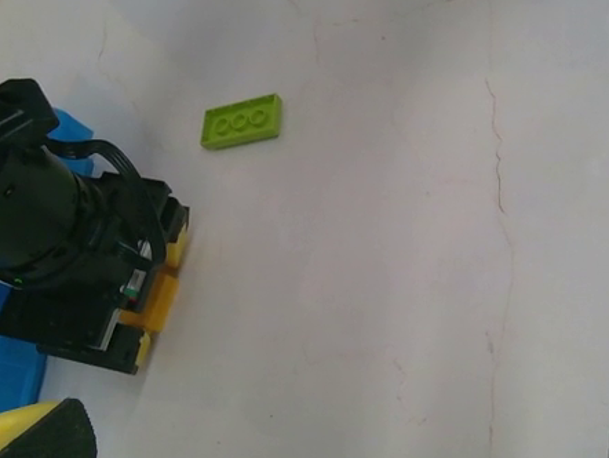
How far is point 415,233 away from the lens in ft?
1.065

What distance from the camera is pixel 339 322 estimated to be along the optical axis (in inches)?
12.80

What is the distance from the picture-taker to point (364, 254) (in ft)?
1.098

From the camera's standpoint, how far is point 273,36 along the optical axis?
44.7 cm

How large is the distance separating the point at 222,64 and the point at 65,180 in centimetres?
22.0

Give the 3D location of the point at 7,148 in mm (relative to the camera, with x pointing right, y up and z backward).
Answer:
(-128, 35, -242)

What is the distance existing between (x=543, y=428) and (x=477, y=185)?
0.456 feet

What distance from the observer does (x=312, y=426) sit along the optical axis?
0.309 m

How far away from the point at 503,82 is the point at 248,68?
206 millimetres

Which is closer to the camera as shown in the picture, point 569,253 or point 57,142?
point 569,253

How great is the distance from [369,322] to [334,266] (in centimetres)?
4.4

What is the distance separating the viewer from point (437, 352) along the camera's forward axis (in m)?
0.293

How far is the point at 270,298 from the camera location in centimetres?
35.3

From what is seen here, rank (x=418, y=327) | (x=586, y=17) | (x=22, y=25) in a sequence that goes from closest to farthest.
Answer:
(x=418, y=327), (x=586, y=17), (x=22, y=25)

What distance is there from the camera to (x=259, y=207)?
15.15 inches

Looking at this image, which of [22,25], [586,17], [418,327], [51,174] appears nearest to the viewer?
[51,174]

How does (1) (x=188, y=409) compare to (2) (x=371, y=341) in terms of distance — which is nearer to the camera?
(2) (x=371, y=341)

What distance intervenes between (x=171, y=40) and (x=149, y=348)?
283 millimetres

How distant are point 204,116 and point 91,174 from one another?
0.121 meters

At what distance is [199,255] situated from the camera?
0.392 m

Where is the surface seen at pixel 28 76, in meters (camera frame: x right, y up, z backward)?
(-0.290, 0.160, -0.589)

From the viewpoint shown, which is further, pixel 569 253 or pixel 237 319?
pixel 237 319

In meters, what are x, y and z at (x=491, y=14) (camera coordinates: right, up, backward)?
(0.128, 0.146, -0.360)
